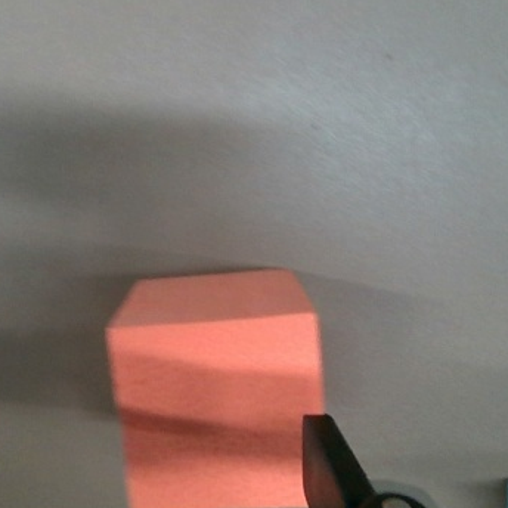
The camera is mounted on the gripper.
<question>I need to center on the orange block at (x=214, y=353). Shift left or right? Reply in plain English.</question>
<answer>With the gripper as reference, the orange block at (x=214, y=353) sits to the right.</answer>
